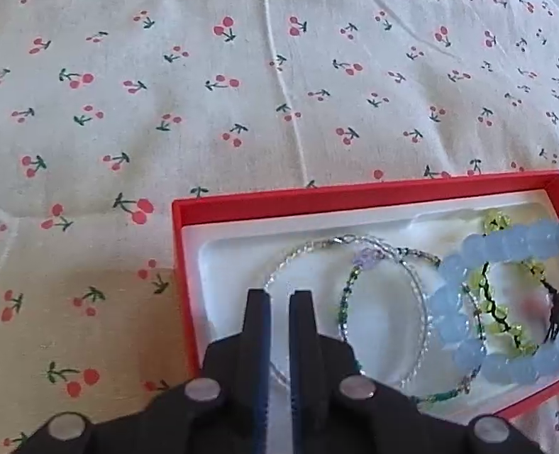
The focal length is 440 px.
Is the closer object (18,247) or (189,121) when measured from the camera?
(18,247)

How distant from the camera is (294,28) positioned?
0.807 ft

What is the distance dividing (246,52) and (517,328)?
0.650 feet

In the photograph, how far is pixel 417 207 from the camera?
6.49 inches

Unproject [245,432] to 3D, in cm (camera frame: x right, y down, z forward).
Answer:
(-0.6, 3.8, 7.3)

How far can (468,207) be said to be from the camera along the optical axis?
0.171 metres

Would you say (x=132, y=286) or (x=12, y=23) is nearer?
(x=132, y=286)

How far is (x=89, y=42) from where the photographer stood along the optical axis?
0.208 metres

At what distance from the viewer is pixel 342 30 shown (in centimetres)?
25.5

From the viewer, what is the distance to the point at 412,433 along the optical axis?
0.067 metres

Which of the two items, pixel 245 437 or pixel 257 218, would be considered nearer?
pixel 245 437

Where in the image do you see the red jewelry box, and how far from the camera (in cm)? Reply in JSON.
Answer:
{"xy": [184, 286], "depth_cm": 12.4}

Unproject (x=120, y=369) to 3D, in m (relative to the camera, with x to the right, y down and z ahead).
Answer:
(-0.058, 0.053, 0.147)

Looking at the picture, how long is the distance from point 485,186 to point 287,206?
8.7 cm

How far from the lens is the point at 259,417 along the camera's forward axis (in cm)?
7.7

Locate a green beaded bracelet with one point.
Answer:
[502, 315]

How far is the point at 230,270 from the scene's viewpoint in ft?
0.465

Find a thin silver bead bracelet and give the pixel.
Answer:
[340,245]

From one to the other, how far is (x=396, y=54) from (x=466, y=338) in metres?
0.193

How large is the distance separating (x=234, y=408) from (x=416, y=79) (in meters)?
0.239

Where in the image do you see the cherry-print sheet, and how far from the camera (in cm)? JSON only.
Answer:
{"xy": [84, 89], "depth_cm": 19.7}
